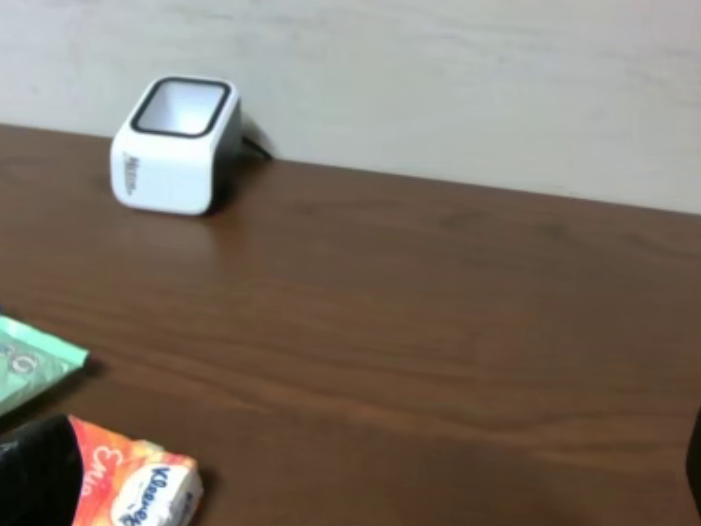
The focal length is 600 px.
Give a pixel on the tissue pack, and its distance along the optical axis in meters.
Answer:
(133, 501), 0.247 meters

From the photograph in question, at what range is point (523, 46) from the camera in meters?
0.504

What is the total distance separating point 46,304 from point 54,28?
328 millimetres

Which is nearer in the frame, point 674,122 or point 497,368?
point 497,368

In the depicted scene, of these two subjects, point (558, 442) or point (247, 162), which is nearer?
point (558, 442)

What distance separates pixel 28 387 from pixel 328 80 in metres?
0.367

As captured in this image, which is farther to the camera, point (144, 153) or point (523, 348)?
point (144, 153)

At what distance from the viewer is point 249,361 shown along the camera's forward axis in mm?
356

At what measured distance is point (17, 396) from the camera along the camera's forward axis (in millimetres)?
299

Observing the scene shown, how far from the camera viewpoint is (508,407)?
13.20 inches

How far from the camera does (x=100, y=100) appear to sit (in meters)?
0.609

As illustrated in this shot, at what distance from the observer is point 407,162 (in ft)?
1.901

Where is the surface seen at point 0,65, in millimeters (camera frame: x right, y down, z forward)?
(-353, -201, 611)

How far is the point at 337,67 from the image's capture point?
544 mm

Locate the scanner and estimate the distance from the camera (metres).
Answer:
[175, 146], 0.465 metres

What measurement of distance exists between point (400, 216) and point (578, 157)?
180 mm

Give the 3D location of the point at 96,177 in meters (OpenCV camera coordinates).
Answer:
(-0.231, -0.078, 0.550)

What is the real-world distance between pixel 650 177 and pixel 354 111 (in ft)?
0.932

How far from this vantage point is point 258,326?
0.385m
